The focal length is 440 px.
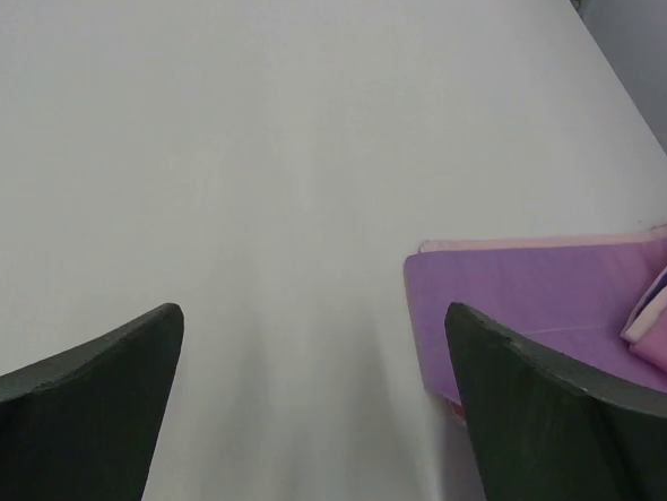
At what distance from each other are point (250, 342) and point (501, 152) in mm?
207

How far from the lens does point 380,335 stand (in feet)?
0.741

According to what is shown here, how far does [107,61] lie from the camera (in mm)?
331

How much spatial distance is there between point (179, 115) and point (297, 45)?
0.115 m

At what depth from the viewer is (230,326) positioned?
22.3 cm

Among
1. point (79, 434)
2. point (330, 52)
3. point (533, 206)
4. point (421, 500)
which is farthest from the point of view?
point (330, 52)

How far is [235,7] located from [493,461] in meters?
0.392

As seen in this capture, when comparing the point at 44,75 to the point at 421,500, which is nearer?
the point at 421,500

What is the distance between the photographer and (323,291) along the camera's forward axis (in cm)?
23.7

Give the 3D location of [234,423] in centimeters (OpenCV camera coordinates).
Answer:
(-4.5, 7.8, 19.7)

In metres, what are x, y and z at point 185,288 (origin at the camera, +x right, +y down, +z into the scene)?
(-0.078, 0.020, 0.233)

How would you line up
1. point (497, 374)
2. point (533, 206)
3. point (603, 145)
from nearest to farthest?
point (497, 374) → point (533, 206) → point (603, 145)

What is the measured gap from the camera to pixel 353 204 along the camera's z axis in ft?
0.884

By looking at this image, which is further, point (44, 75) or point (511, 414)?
point (44, 75)

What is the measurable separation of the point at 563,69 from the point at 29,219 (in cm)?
39.4

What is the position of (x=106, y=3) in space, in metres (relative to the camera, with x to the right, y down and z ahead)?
(-0.193, -0.210, 0.371)

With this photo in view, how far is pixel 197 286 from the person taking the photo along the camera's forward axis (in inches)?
9.21

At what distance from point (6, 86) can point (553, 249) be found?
1.266 feet

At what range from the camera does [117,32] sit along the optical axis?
35.1cm

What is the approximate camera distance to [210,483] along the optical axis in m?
0.184

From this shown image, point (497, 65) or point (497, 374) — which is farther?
point (497, 65)

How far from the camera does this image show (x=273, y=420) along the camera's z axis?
200 millimetres

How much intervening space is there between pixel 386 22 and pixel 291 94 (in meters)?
0.123
